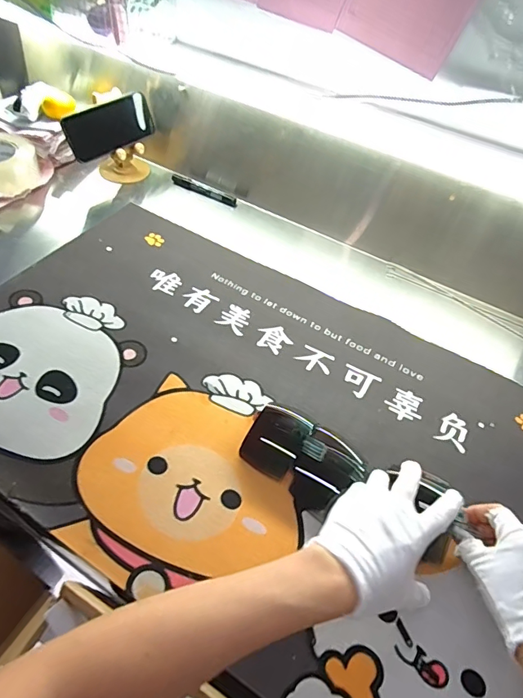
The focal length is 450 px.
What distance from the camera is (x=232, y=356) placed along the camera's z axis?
60.6 cm

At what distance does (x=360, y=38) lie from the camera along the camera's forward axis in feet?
1.781

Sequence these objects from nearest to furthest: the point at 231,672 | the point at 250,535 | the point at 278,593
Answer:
the point at 278,593 → the point at 231,672 → the point at 250,535

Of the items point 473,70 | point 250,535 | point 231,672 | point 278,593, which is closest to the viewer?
point 278,593

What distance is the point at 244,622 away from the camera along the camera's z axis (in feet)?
1.001

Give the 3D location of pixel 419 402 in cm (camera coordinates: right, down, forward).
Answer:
(20.6, 6.9, 58.4)

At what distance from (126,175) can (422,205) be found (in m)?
0.625

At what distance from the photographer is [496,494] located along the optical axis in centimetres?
51.4

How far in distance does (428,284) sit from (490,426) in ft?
0.877

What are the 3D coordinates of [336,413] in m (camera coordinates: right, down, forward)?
(0.094, 0.081, 0.564)

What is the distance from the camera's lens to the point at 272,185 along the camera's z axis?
2.895ft

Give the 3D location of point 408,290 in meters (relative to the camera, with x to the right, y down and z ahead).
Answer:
(0.237, -0.095, 0.722)

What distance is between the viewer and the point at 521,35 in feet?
1.688

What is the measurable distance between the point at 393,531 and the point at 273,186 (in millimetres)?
693

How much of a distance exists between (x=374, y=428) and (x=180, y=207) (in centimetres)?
52.5

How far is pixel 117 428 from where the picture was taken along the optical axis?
52.4 centimetres

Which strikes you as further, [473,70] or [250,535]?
[473,70]

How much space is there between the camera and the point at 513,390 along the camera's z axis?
1.995 ft

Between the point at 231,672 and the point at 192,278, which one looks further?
the point at 192,278

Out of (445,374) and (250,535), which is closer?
(250,535)

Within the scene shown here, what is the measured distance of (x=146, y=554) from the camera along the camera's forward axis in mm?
446

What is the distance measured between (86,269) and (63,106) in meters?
0.394

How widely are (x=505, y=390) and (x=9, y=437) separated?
62.7 centimetres
